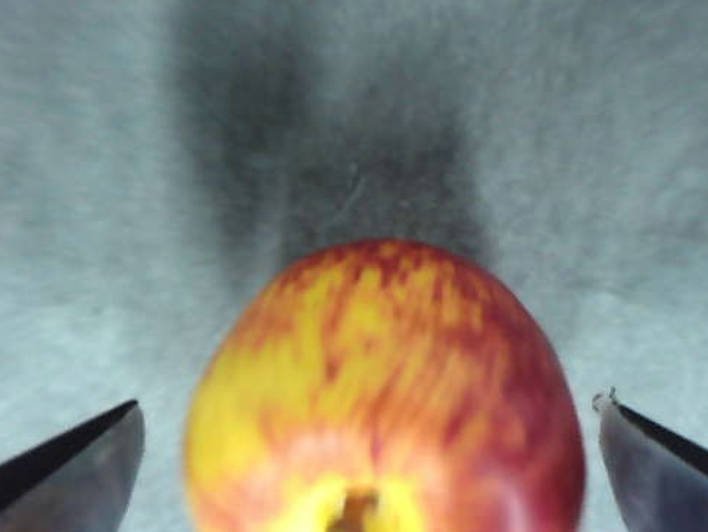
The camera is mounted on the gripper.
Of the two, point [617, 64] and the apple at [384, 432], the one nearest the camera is the apple at [384, 432].
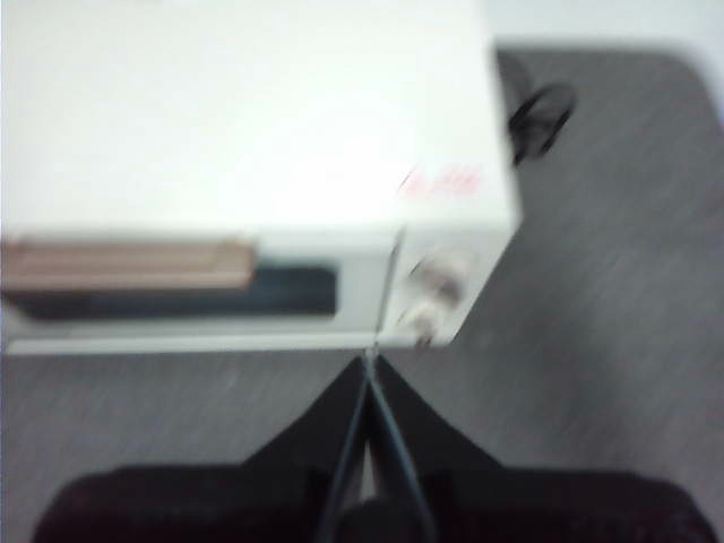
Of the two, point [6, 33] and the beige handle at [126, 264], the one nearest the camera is the beige handle at [126, 264].
